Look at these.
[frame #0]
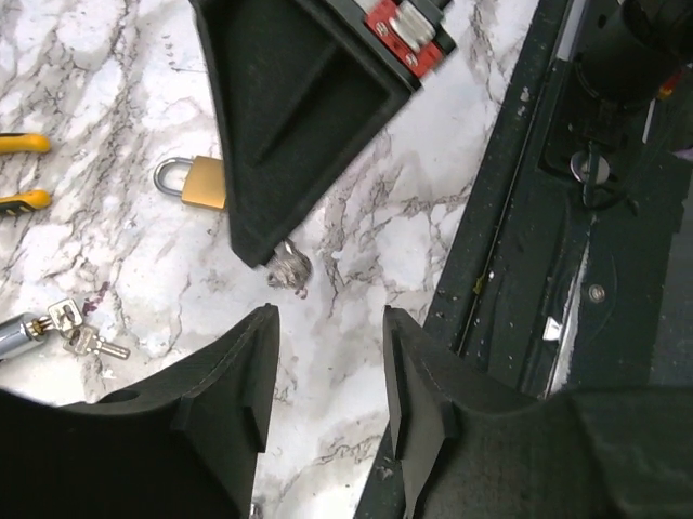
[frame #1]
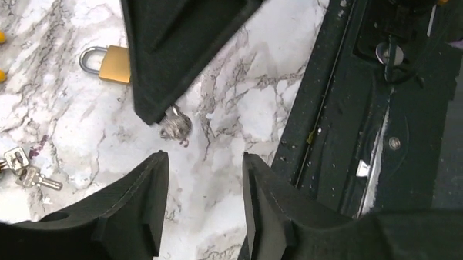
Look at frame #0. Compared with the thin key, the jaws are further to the right in the image.
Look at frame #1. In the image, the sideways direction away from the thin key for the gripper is right.
